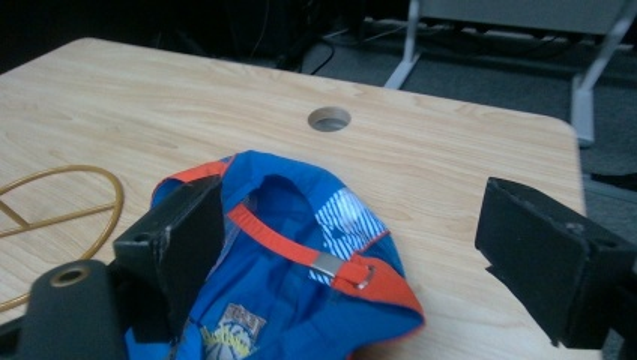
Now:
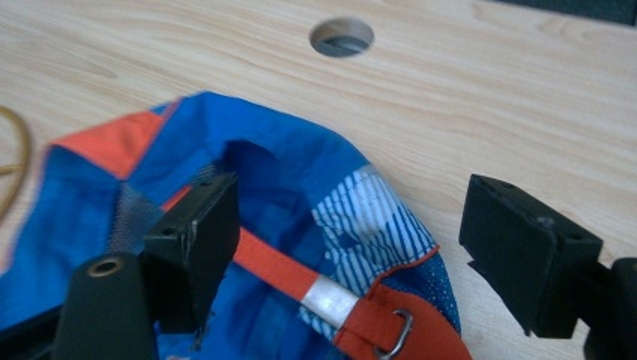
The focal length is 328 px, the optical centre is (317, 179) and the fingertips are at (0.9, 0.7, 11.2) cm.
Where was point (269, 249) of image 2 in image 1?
[289, 241]
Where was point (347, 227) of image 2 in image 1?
[336, 222]
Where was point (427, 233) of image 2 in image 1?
[382, 223]
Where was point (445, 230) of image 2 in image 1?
[398, 230]
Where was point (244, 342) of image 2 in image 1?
[276, 293]
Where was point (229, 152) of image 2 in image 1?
[263, 184]
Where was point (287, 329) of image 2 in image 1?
[301, 288]
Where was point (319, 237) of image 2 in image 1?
[319, 234]
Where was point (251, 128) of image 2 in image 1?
[279, 168]
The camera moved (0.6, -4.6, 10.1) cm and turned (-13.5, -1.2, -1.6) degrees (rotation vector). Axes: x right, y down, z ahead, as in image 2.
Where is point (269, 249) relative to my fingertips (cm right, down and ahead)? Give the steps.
Match in image 1: (289, 241)
Lens distortion: small
Without the rotation = (289, 241) rotated by (13.5, 1.2, 1.6) degrees = (296, 162)
Shift in y = 162 - 249 = -87 px
Pixels from centre = 162 - 179 = -17 px
Depth = (focal length · move down - pixels from centre · move ahead) / shift = (328 · (-4.6) - (-17) · 10.1) / (-87) = (-1508.8 - (-171.7)) / (-87) = -1337.1 / (-87) = 15.4 cm
Right of the camera = (x - centre x) · depth / focal length = (269 - 317) · 15.4 / 328 = -2.3 cm
Down from the camera = (y - centre y) · depth / focal length = (249 - 179) · 15.4 / 328 = 3.3 cm
From the fingertips = (right, down, depth) - fingertips = (-2.3, 3.3, 15.4) - (0.9, 0.7, 11.2) = (-3.2, 2.6, 4.2) cm
Between the fingers? no
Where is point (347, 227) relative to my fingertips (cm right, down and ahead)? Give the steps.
Match in image 1: (336, 222)
Lens distortion: small
Without the rotation = (336, 222) rotated by (13.5, 1.2, 1.6) degrees = (343, 145)
Shift in y = 145 - 227 = -82 px
Pixels from centre = 145 - 179 = -34 px
Depth = (focal length · move down - pixels from centre · move ahead) / shift = (328 · (-4.6) - (-34) · 10.1) / (-82) = (-1508.8 - (-343.4)) / (-82) = -1165.4 / (-82) = 14.2 cm
Right of the camera = (x - centre x) · depth / focal length = (347 - 317) · 14.2 / 328 = 1.3 cm
Down from the camera = (y - centre y) · depth / focal length = (227 - 179) · 14.2 / 328 = 2.1 cm
From the fingertips = (right, down, depth) - fingertips = (1.3, 2.1, 14.2) - (0.9, 0.7, 11.2) = (0.4, 1.4, 3.0) cm
Between the fingers? no
